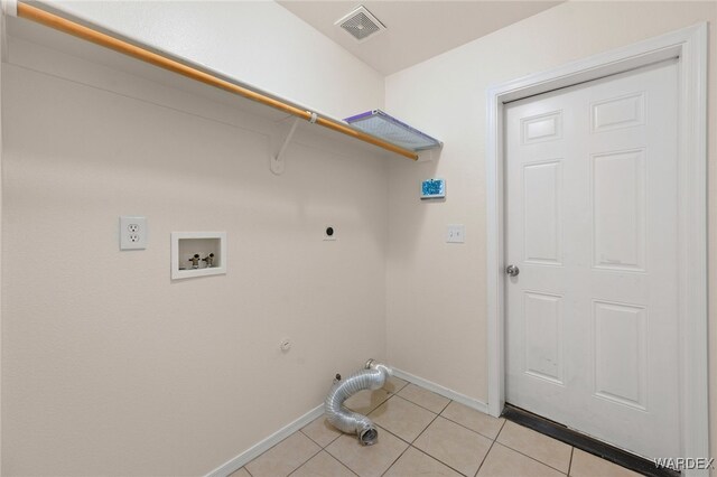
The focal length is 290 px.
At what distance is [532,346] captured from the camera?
1.83 meters

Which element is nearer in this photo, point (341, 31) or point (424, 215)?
point (341, 31)

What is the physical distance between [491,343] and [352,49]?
6.94 ft

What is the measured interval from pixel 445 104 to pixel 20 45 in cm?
202

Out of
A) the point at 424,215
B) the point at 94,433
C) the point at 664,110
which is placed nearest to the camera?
the point at 94,433

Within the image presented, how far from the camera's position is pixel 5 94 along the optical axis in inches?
35.7

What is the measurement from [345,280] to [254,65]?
1361 mm

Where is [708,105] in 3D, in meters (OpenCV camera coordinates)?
(1.49, -0.57, 1.25)

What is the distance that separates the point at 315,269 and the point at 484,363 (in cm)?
124

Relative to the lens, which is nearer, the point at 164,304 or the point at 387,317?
the point at 164,304

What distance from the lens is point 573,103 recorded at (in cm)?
167

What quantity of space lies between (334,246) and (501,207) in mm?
1100

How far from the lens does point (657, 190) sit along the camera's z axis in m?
1.44

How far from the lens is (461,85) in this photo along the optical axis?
1.95 metres

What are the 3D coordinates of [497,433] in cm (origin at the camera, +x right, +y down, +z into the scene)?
(80, 112, 168)

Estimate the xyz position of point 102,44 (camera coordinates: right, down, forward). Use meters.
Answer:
(-0.76, -0.58, 0.88)

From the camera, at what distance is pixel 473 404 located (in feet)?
6.31

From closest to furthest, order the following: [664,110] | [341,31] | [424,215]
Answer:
[664,110] → [341,31] → [424,215]

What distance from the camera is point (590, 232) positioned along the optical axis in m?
1.62

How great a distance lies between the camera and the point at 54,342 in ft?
3.27

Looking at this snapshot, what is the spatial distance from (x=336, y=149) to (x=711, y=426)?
227 centimetres

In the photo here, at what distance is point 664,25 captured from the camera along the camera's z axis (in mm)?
1341

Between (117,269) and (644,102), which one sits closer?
(117,269)
